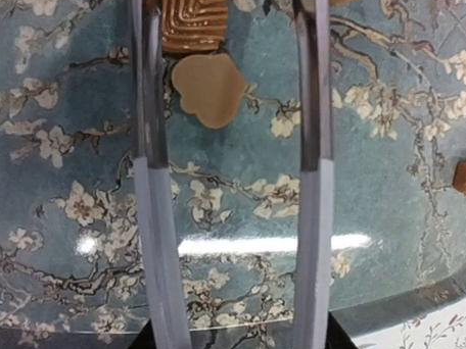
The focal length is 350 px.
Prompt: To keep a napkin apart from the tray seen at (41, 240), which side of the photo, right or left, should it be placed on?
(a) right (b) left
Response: a

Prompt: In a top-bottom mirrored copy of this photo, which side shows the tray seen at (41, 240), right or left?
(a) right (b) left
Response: b

